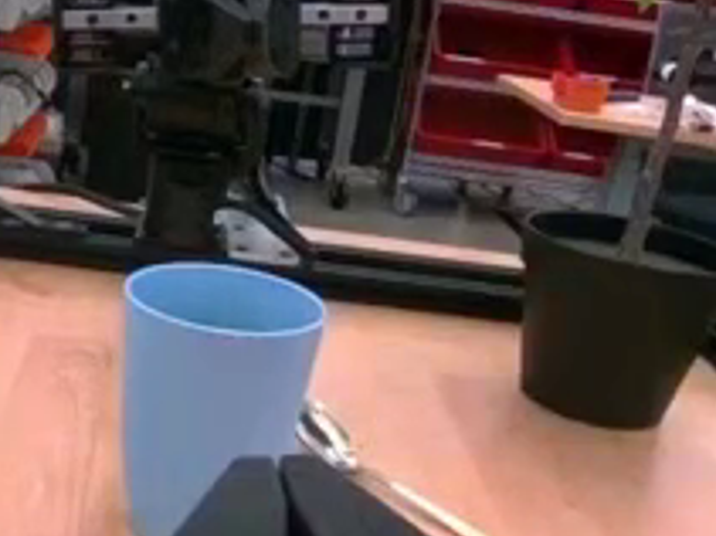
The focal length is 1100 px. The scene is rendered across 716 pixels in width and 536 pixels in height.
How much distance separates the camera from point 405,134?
379.6 centimetres

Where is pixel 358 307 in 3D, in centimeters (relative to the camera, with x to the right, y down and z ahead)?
(-0.3, 2.7, 74.9)

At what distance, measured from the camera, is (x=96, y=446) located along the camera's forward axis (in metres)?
0.489

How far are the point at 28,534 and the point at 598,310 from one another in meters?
0.325

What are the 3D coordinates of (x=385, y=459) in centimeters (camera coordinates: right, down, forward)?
(1.1, 9.3, 54.0)

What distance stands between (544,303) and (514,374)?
6.9 centimetres

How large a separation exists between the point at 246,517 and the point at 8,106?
8.854 ft

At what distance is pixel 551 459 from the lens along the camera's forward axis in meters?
0.578

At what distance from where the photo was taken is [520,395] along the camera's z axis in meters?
0.651

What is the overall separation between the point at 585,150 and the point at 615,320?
130.39 inches

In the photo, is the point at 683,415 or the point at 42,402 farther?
the point at 683,415

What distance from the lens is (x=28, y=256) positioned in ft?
2.329

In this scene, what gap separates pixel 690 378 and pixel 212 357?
0.430 meters

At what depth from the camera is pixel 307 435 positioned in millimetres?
528

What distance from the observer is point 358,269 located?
2.513 ft

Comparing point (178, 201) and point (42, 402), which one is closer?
point (42, 402)

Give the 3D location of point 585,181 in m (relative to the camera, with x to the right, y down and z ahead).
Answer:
(0.725, -0.280, 3.830)

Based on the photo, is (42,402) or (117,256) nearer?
(42,402)

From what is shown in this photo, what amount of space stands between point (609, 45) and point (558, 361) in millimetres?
3633

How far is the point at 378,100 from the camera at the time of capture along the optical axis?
3838 millimetres

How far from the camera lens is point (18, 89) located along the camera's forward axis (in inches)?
103.54
